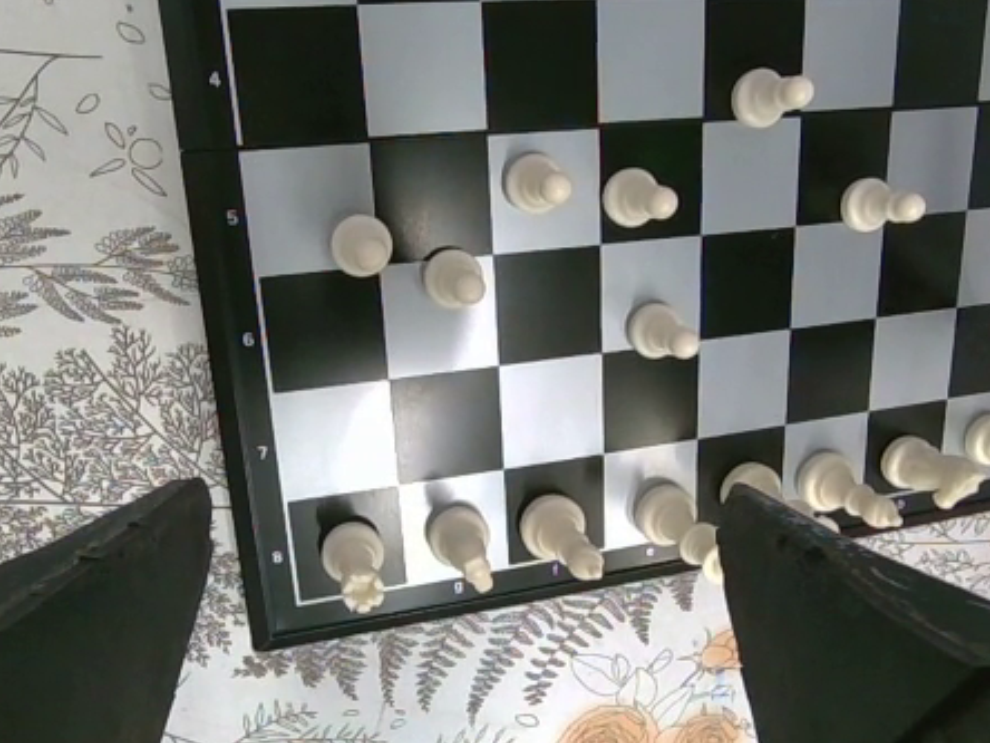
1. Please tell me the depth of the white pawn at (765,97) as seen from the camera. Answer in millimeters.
Roughly 237 millimeters
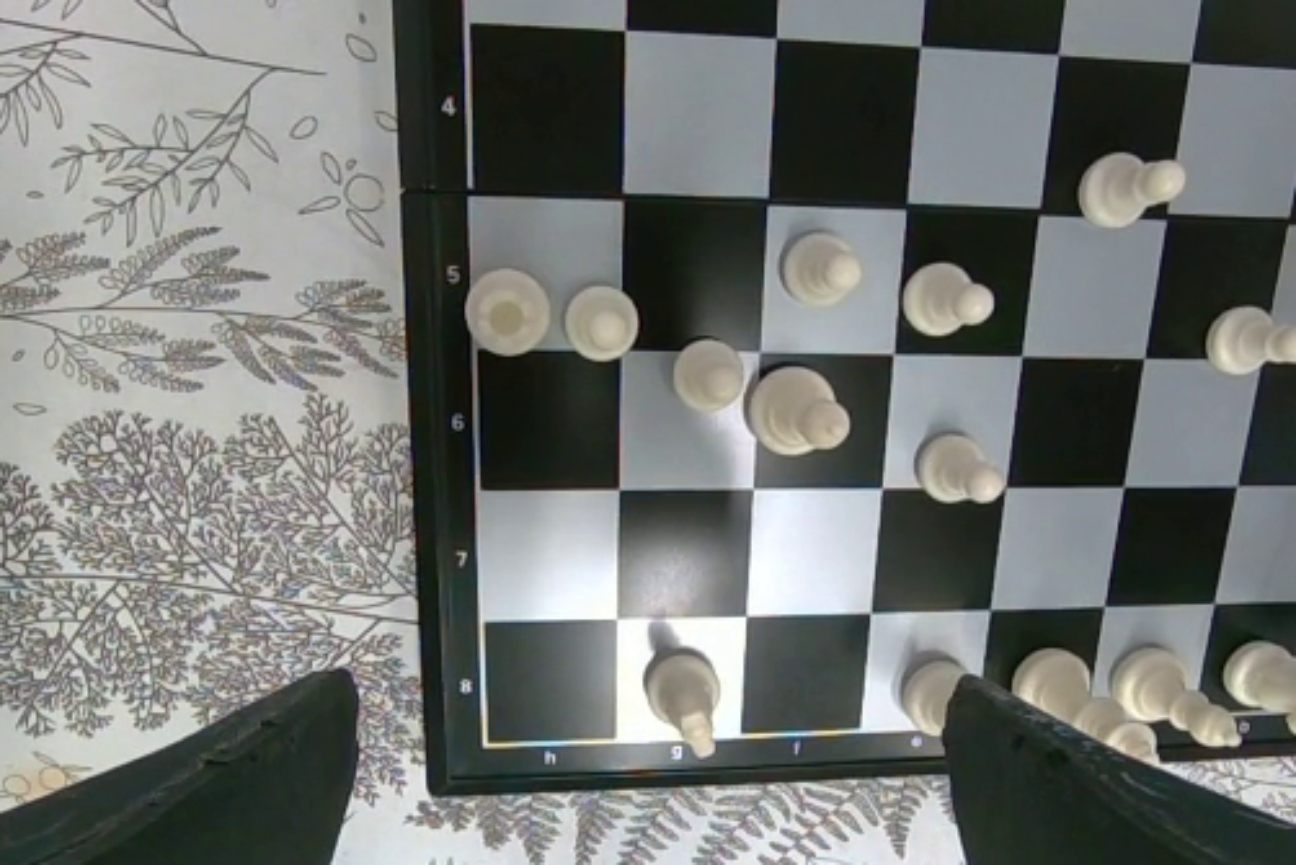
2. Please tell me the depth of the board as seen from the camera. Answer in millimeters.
Roughly 210 millimeters
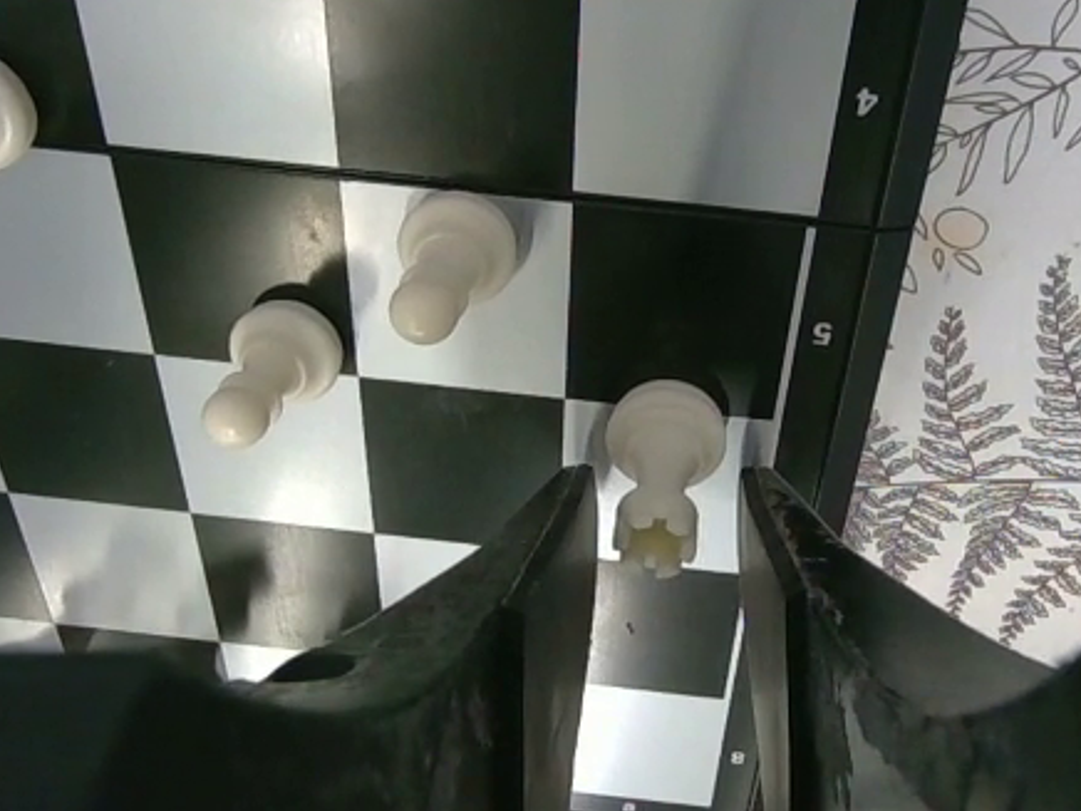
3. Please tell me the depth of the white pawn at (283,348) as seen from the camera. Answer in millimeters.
Roughly 137 millimeters
